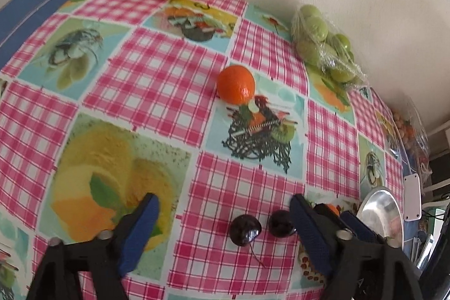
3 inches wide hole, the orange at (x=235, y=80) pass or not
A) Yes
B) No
A)
